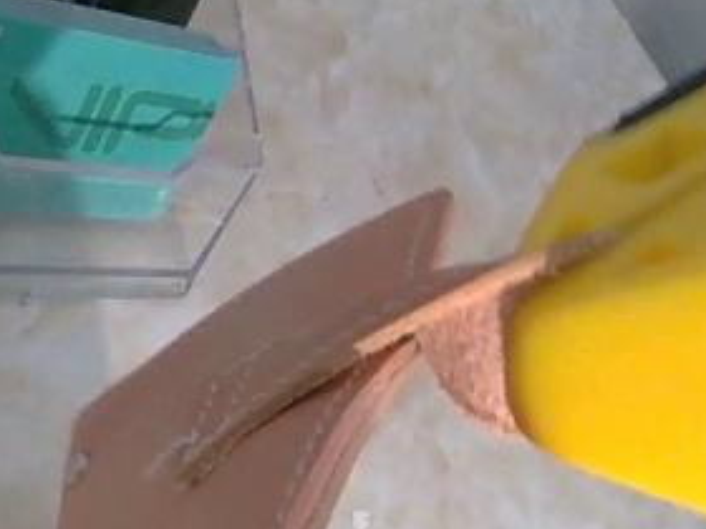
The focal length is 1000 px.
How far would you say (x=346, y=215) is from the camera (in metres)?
0.36

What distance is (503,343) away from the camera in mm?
98

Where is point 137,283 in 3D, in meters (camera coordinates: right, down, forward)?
(-0.061, 0.005, 0.275)

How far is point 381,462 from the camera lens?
0.31m

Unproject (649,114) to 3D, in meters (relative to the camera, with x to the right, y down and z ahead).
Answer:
(0.034, -0.017, 0.121)

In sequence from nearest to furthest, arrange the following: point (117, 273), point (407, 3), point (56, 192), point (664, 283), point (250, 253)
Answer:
point (664, 283)
point (56, 192)
point (117, 273)
point (250, 253)
point (407, 3)

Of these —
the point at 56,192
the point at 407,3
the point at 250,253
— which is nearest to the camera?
the point at 56,192

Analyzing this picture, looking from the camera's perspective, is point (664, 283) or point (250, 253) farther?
point (250, 253)

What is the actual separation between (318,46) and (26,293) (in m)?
0.18

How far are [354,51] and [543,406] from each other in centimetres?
32.6

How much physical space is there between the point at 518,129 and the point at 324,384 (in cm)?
39.0

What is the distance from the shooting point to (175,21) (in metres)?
0.27

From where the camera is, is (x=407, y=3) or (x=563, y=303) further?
(x=407, y=3)

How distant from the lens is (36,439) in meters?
0.23

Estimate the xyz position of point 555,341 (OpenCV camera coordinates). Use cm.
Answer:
(1.8, 0.7, 9.4)

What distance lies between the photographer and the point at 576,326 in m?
0.09

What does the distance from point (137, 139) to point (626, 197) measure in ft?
0.56

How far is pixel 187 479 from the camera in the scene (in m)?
0.11

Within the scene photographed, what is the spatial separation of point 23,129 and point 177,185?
0.06 m

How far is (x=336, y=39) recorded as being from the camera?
40.2cm

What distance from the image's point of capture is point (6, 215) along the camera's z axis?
0.821 feet
